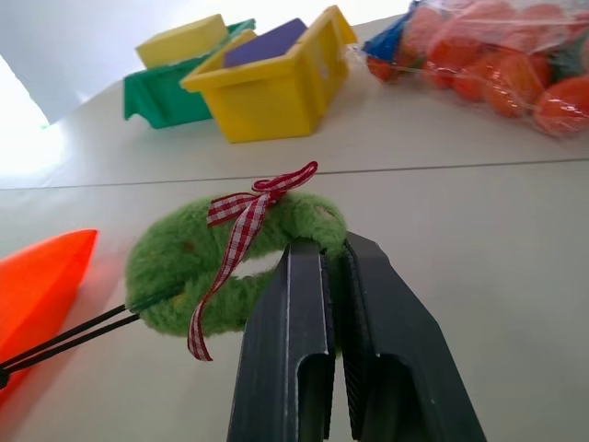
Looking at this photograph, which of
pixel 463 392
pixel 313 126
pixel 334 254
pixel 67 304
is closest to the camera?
pixel 463 392

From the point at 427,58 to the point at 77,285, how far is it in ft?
1.096

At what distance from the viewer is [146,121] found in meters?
0.541

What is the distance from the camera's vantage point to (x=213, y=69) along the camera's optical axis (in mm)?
389

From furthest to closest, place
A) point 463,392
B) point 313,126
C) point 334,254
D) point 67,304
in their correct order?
point 313,126 > point 67,304 > point 334,254 > point 463,392

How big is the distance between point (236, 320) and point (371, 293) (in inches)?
1.78

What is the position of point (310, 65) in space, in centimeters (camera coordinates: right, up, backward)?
(1.8, 14.0, -33.0)

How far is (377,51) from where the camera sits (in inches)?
14.15

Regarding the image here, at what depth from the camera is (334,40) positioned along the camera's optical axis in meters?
0.395

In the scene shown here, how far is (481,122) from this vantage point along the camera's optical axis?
10.16 inches

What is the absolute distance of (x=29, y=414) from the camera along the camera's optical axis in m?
0.203

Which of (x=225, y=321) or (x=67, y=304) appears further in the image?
(x=67, y=304)

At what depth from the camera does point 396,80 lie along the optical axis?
353 mm

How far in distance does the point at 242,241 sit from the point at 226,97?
0.975 feet

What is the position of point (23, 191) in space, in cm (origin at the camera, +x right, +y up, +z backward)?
(-36.3, 3.9, -48.9)

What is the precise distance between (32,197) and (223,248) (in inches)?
18.66

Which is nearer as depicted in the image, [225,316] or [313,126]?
[225,316]

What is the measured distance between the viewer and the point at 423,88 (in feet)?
1.043

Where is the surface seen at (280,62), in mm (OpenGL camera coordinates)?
(-9, 136, -313)

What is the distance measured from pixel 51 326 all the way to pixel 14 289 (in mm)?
37

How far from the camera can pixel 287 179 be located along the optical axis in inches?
3.68

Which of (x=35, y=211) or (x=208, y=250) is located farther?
(x=35, y=211)
